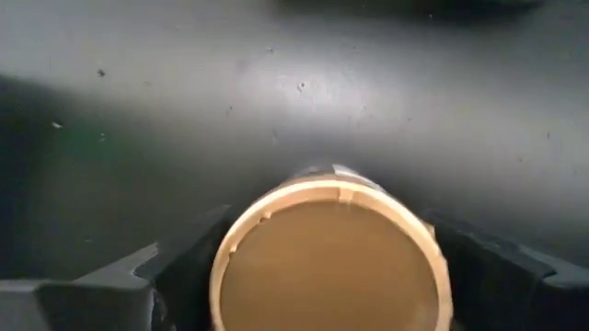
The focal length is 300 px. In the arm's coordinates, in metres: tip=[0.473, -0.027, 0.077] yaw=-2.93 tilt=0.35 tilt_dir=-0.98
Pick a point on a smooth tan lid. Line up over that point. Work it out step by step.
Smooth tan lid: pixel (322, 268)
Spot straight below the gripper: (327, 219)
Error right in the image: about 0.000 m
Error up in the image: about -0.007 m
Image right, in the arm's axes = (cos(yaw), sin(yaw)) = (cos(-2.93), sin(-2.93)) = (-0.978, -0.210)
Image up, in the arm's axes = (-sin(yaw), cos(yaw)) = (0.210, -0.978)
Move = error right * image right + error up * image up = 0.000 * (-0.978, -0.210) + (-0.007) * (0.210, -0.978) = (-0.001, 0.007) m
Target = tip + move = (0.473, -0.027) + (-0.001, 0.007) = (0.472, -0.020) m
Distance to move = sqrt((-0.001)^2 + 0.007^2) = 0.007 m
Lined up already (within 0.02 m)? 0.007 < 0.02, so yes
